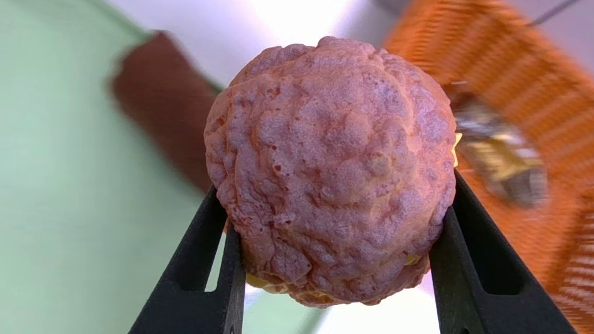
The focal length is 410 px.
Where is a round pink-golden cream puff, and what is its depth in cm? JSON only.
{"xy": [332, 167], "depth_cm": 8.2}
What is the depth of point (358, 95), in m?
0.085
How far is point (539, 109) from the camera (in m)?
0.352
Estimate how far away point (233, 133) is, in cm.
9.2
